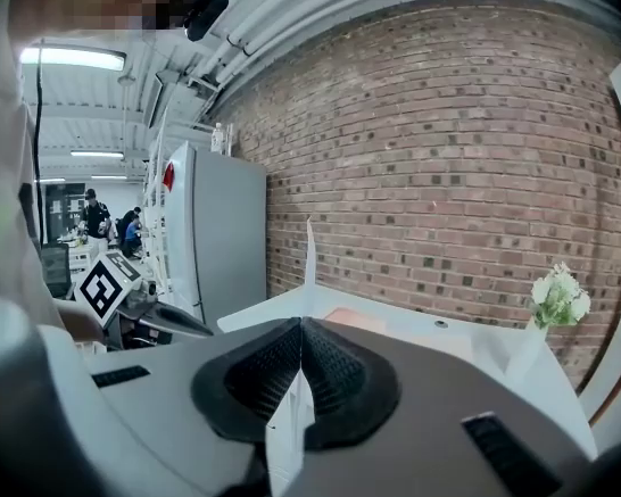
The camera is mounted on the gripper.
Compare the depth of the spot at pixel (215, 306) and the spot at pixel (275, 170); which is closer to the camera? Reply in plain English.

the spot at pixel (215, 306)

whether the spot at pixel (429, 125) is farther from the viewer than the spot at pixel (229, 92)

No

Can you measure the spot at pixel (275, 170) to the spot at pixel (457, 271)? Reply in plain English.

Approximately 122.4 centimeters.

Say the depth of the spot at pixel (279, 369). Reply in plain English.

Depth: 8.7 centimeters.

the depth at the spot at pixel (198, 190)? Reply in plain English.

About 74.0 centimeters.

